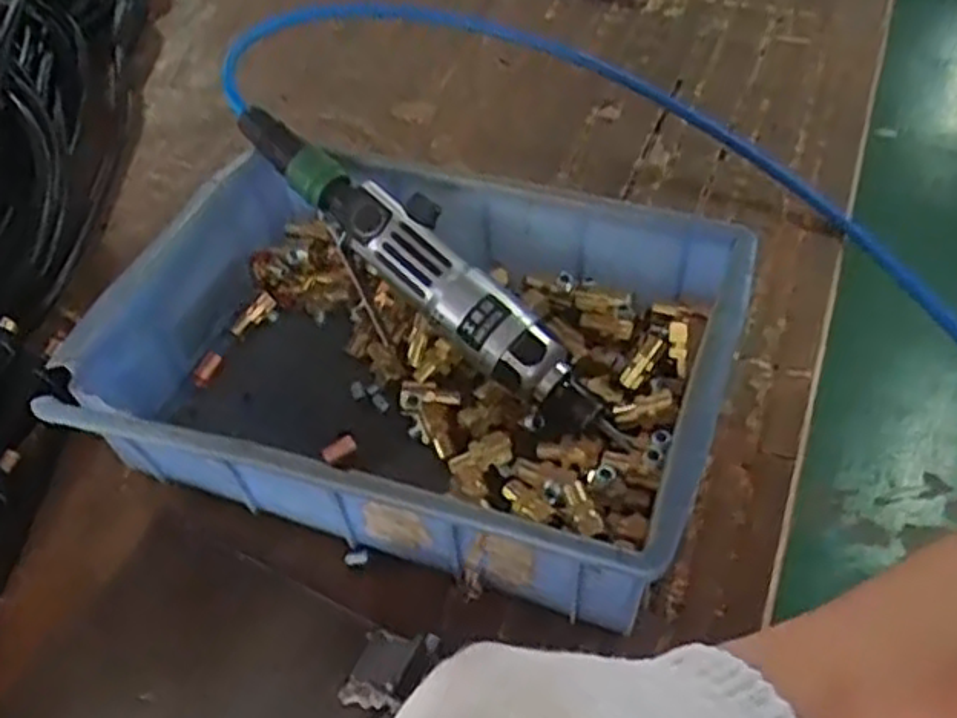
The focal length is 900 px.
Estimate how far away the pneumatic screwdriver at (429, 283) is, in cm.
47.7
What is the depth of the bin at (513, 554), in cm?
45.7
